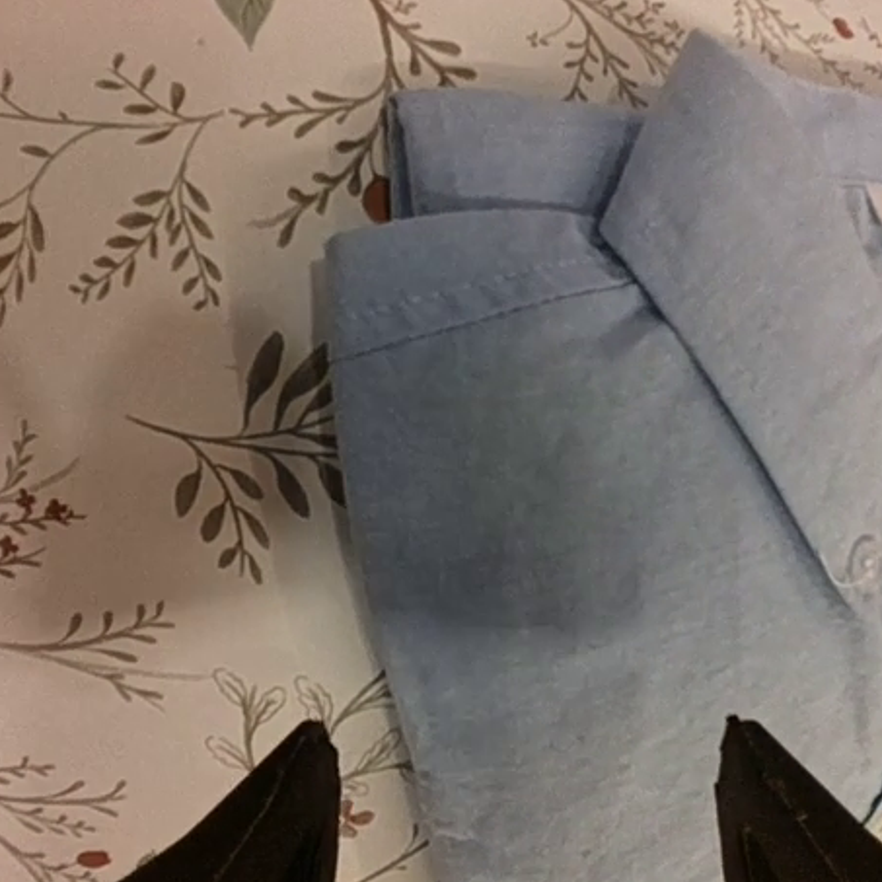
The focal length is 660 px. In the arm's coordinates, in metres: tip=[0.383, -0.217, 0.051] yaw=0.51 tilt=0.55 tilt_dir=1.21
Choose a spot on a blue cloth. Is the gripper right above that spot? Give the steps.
Blue cloth: pixel (699, 452)
Where the gripper would land: (481, 697)
Error right in the image ≈ 0.039 m
Error up in the image ≈ 0.043 m
Image right, in the arm's axes = (cos(yaw), sin(yaw)) = (cos(0.51), sin(0.51)) = (0.873, 0.488)
Image up, in the arm's axes = (-sin(yaw), cos(yaw)) = (-0.488, 0.873)
Move = error right × image right + error up × image up = 0.039 × (0.873, 0.488) + 0.043 × (-0.488, 0.873) = (0.013, 0.057) m
Goal = tip + move = (0.383, -0.217) + (0.013, 0.057) = (0.396, -0.160) m
Distance to move = √(0.013² + 0.057²) = 0.058 m
Lined up (within 0.02 m)? 0.058 ≥ 0.02, so no
